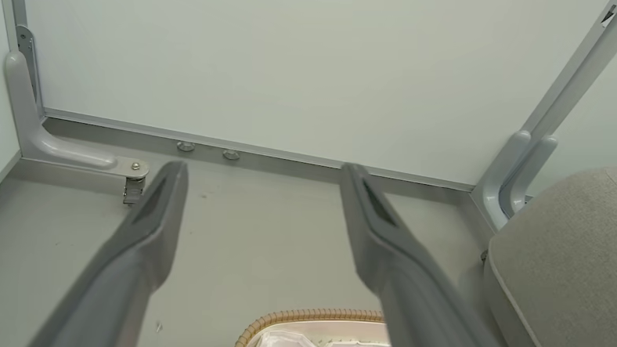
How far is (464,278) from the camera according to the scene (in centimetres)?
78.5

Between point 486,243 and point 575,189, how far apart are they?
0.326 metres

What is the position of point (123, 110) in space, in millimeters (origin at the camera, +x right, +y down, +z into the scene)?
(-354, -122, 689)

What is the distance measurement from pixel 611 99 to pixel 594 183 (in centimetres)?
36.3

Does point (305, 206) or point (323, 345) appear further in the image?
point (305, 206)

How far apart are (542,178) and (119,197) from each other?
908 mm

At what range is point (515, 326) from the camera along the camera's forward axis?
618mm

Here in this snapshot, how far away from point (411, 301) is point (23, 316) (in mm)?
589

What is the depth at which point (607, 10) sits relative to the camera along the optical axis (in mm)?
696

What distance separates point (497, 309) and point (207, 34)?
65.6 centimetres

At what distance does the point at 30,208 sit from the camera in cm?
59.0

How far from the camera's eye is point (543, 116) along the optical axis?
2.704ft

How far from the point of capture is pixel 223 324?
56.2 centimetres

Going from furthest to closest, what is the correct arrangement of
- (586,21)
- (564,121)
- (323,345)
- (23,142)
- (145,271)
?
(564,121)
(586,21)
(23,142)
(323,345)
(145,271)

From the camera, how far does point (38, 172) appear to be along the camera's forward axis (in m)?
0.644

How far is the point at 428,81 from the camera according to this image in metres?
0.737

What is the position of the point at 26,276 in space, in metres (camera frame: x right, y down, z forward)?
(-0.410, 0.154, 0.507)

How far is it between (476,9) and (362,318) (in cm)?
53.0

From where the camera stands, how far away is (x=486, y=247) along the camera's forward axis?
877 millimetres

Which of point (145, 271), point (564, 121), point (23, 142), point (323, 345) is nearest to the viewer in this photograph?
point (145, 271)

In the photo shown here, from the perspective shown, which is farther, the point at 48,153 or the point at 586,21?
the point at 586,21

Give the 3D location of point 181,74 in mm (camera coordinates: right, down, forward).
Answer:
(-228, -179, 660)

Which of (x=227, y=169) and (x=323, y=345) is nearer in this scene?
(x=323, y=345)
